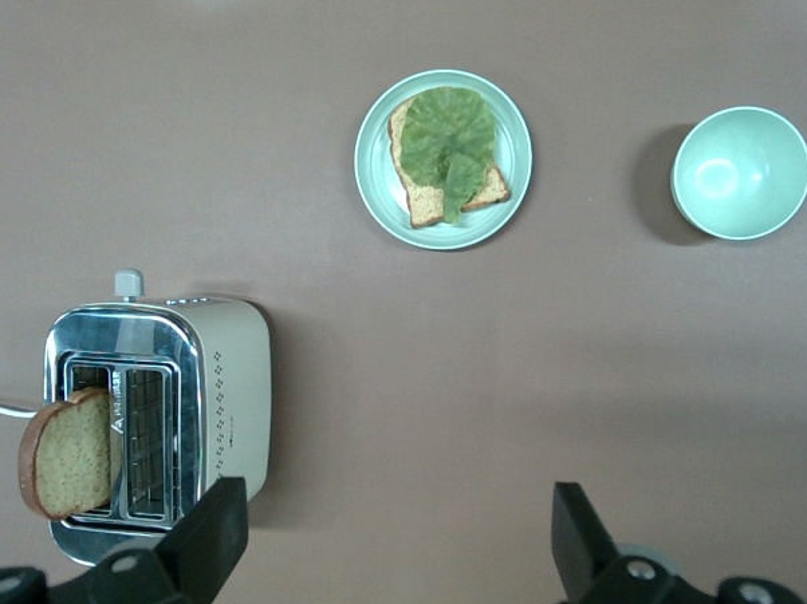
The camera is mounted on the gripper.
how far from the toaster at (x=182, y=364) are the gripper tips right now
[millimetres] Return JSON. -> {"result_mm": 365}
